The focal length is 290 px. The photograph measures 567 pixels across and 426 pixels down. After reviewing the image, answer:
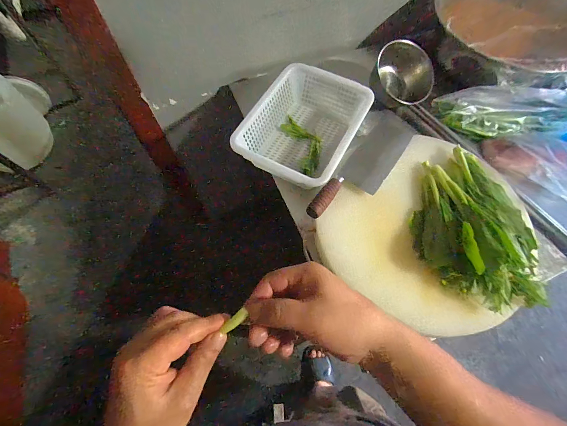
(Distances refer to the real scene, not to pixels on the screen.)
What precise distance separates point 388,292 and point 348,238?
121 millimetres

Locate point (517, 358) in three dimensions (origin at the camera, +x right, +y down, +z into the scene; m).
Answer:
(1.021, 0.636, 1.270)

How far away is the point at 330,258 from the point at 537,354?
1.38m

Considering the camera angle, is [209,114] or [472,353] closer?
[209,114]

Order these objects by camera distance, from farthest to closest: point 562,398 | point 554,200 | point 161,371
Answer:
1. point 562,398
2. point 554,200
3. point 161,371

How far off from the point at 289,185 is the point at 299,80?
0.28 meters

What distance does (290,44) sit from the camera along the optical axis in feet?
2.81

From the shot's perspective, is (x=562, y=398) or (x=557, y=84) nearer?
(x=557, y=84)

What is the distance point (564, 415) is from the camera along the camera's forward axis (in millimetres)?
1256

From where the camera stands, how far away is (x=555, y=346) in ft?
4.24

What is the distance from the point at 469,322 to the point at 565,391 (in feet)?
4.34

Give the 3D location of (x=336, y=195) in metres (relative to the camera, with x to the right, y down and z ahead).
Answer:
(0.104, -0.035, 0.573)

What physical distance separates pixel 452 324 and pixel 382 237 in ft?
0.60

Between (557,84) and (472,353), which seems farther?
(472,353)

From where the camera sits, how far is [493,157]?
27.46 inches

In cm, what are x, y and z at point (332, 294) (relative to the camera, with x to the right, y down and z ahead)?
(4.1, 6.9, 24.6)

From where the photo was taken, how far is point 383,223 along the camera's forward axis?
562mm

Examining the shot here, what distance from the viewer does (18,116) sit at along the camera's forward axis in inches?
58.05

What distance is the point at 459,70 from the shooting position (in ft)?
2.40

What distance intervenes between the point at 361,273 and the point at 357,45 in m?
0.70

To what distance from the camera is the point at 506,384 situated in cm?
125.6

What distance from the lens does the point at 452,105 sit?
70.6cm

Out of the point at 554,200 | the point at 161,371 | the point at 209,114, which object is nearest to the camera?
the point at 161,371
